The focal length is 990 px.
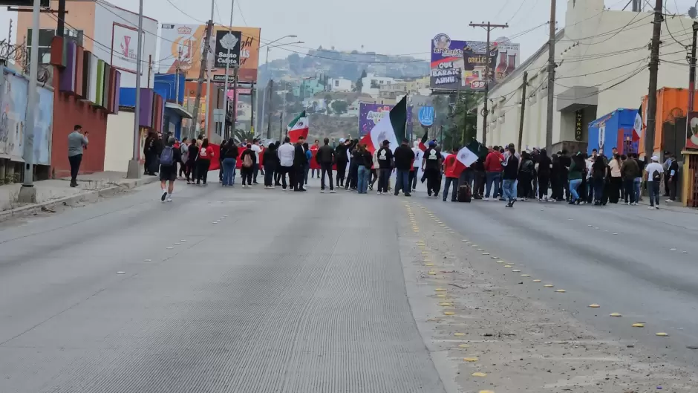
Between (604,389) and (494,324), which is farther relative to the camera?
(494,324)

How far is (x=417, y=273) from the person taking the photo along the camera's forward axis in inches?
499

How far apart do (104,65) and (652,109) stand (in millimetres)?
20341

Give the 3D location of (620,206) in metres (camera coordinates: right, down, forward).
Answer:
(8.24, 0.29, 30.11)

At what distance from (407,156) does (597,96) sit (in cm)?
3435

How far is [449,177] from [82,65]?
13250mm

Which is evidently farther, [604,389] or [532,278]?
[532,278]

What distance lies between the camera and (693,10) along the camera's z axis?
61.0m

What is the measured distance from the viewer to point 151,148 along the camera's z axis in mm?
36844

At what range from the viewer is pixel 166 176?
24.8 metres

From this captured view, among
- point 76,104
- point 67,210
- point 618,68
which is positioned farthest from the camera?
point 618,68

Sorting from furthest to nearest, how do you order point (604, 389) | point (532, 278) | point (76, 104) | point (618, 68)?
point (618, 68) → point (76, 104) → point (532, 278) → point (604, 389)

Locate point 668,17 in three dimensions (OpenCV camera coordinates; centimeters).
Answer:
(2050, -1148, 6359)

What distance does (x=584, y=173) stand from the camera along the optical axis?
29875mm

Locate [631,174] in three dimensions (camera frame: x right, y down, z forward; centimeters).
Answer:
(873, -69, 3066)

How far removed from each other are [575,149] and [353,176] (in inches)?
1376

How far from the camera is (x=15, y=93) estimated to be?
2770 cm

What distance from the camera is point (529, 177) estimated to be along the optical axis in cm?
3130

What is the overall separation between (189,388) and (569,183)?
83.1ft

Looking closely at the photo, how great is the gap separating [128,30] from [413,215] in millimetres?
55121

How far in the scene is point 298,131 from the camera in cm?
3725

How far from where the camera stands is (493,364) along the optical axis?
7324 mm

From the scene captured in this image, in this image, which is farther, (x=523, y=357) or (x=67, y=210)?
(x=67, y=210)
